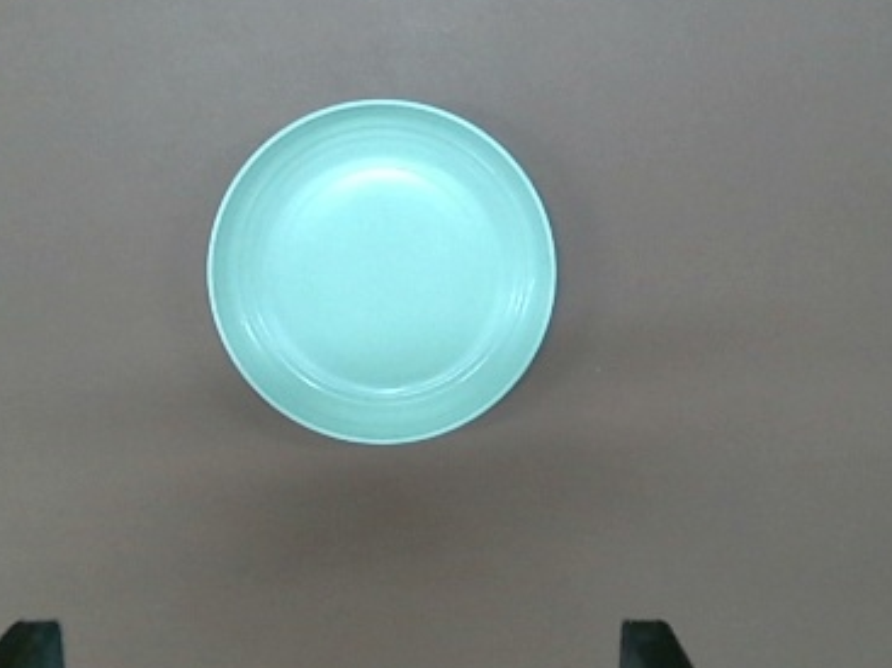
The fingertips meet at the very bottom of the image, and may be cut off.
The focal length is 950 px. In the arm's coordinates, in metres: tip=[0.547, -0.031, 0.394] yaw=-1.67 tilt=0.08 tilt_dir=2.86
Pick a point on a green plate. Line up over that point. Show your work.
Green plate: pixel (382, 273)
Going straight down, the gripper lands at: (396, 282)
Offset right in the picture ≈ -0.008 m
Offset up in the picture ≈ 0.005 m
Picture right, in the arm's axes = (cos(yaw), sin(yaw)) = (cos(-1.67), sin(-1.67)) = (-0.099, -0.995)
Picture up, in the arm's axes = (-sin(yaw), cos(yaw)) = (0.995, -0.099)
Move = offset right · picture right + offset up · picture up = -0.008 · (-0.099, -0.995) + 0.005 · (0.995, -0.099) = (0.006, 0.007) m
Goal = tip + move = (0.547, -0.031) + (0.006, 0.007) = (0.553, -0.024) m
Length of the move = √(0.006² + 0.007²) = 0.009 m
Lined up to begin with (within 0.02 m)? 0.009 < 0.02, so yes
